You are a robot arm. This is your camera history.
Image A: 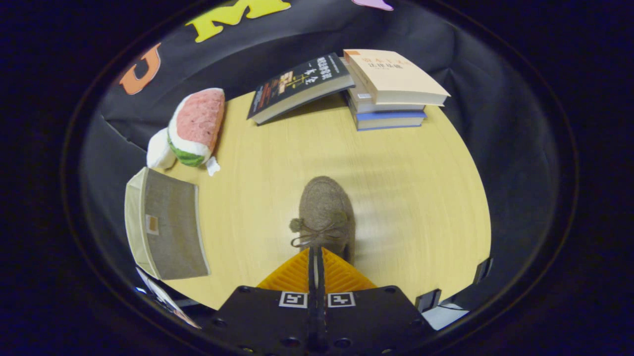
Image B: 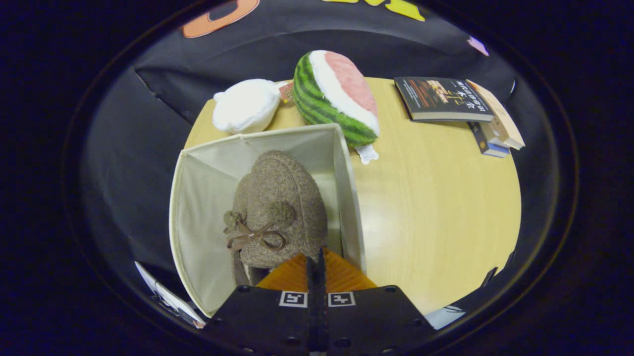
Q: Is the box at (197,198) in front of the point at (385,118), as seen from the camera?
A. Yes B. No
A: A
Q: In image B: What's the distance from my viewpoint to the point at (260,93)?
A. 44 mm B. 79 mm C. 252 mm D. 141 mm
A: C
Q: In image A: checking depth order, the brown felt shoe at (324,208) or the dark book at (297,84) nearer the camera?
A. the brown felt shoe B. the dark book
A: A
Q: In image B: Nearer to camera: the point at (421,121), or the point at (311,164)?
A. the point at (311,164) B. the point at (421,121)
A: A
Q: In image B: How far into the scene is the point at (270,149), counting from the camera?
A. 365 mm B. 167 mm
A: B
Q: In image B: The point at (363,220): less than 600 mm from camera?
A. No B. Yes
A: B
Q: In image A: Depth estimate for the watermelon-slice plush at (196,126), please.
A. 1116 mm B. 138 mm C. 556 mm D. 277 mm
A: D
